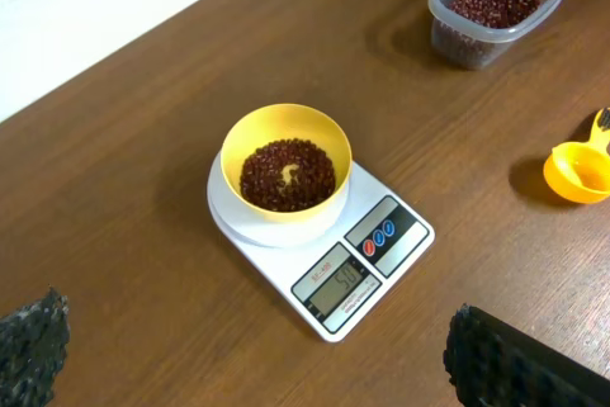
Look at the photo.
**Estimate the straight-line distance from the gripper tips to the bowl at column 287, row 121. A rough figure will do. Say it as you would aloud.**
Thirty-four centimetres.

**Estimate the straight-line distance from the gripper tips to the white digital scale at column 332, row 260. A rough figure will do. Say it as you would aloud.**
Thirty-one centimetres.

